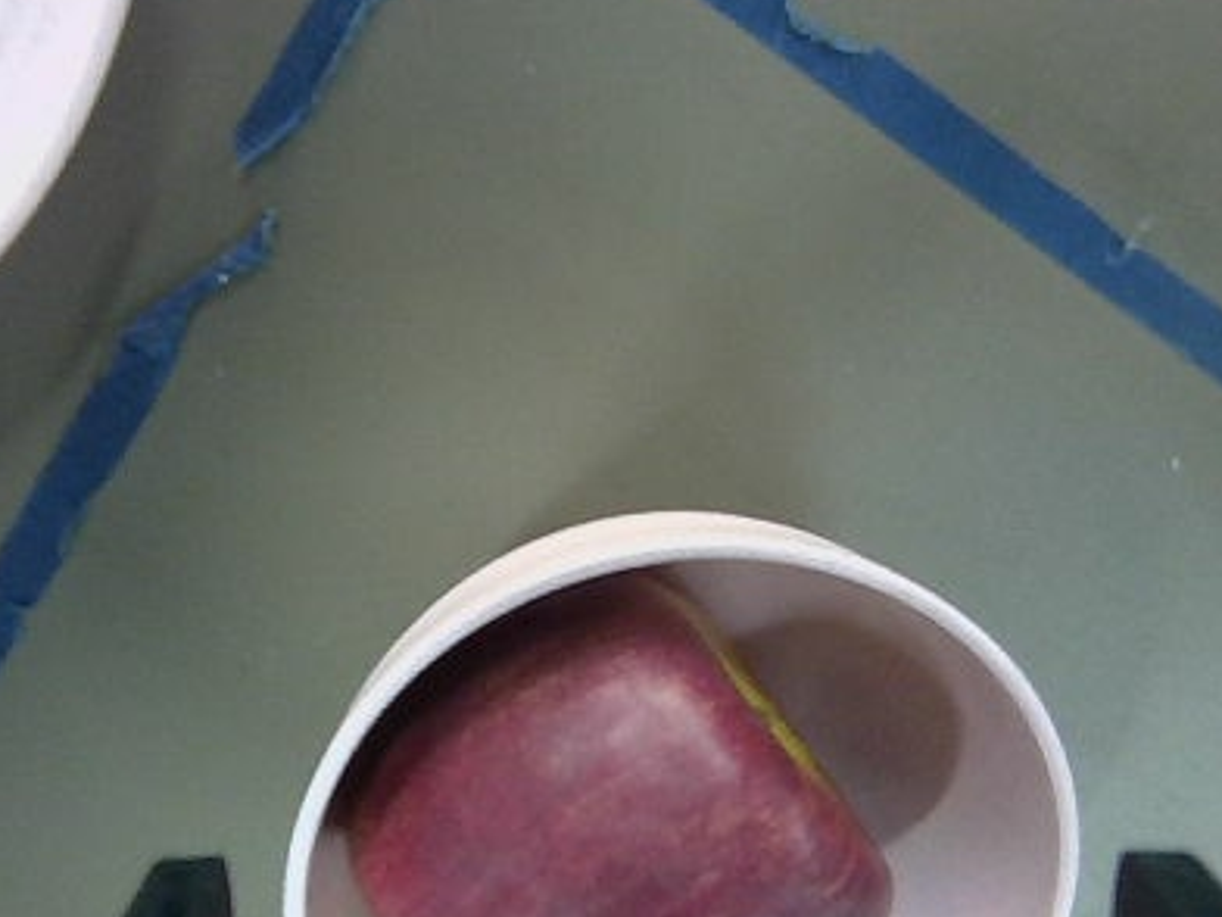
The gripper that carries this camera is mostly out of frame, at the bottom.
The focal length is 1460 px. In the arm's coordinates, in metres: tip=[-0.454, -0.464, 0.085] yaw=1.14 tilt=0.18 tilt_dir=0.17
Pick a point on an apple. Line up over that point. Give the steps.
Apple: pixel (615, 871)
Going straight down, the gripper lands at: (611, 692)
Gap right in the picture ≈ 0.000 m
Gap up in the picture ≈ -0.023 m
Picture right, in the arm's axes = (cos(yaw), sin(yaw)) = (cos(1.14), sin(1.14)) = (0.418, 0.909)
Picture up, in the arm's axes = (-sin(yaw), cos(yaw)) = (-0.909, 0.418)
Move = gap right × picture right + gap up × picture up = 0.000 × (0.418, 0.909) + (-0.023) × (-0.909, 0.418) = (0.021, -0.010) m
Goal = tip + move = (-0.454, -0.464) + (0.021, -0.010) = (-0.433, -0.474) m
Length of the move = √(0.021² + (-0.010)²) = 0.023 m
Lined up to begin with (within 0.02 m)? 0.023 ≥ 0.02, so no
